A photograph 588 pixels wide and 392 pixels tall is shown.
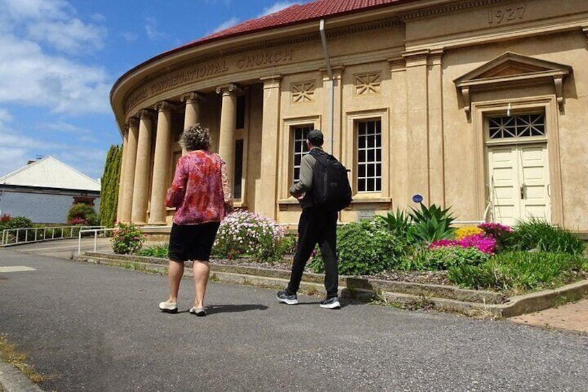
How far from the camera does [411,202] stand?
38.7 ft

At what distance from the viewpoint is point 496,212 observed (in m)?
11.1

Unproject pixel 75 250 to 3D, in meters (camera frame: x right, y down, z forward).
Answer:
(-7.55, 1.87, 15.39)

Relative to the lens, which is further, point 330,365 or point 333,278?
point 333,278

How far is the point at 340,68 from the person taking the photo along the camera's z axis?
13266 mm

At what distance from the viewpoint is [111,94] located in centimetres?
2102

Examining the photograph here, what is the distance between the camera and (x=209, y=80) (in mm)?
15695

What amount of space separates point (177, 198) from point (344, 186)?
1771 millimetres

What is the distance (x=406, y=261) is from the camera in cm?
673

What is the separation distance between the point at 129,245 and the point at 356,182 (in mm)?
6442

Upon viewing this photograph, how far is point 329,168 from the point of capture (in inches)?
191

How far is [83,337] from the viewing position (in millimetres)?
3572

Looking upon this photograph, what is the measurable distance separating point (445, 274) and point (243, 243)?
14.3ft

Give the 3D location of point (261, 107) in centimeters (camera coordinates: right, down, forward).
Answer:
(-118, -317, 1605)

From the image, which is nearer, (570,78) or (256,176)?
(570,78)

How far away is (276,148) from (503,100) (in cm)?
650

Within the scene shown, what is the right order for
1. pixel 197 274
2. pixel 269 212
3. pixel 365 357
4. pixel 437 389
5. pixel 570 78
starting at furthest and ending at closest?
pixel 269 212 → pixel 570 78 → pixel 197 274 → pixel 365 357 → pixel 437 389

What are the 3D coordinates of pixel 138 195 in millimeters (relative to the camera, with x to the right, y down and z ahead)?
(-6363, -28, 18234)

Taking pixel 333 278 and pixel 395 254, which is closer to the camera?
pixel 333 278

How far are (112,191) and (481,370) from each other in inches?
973

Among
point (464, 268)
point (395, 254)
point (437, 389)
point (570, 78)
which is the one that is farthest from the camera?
point (570, 78)

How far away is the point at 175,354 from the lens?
312cm

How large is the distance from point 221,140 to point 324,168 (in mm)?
10671
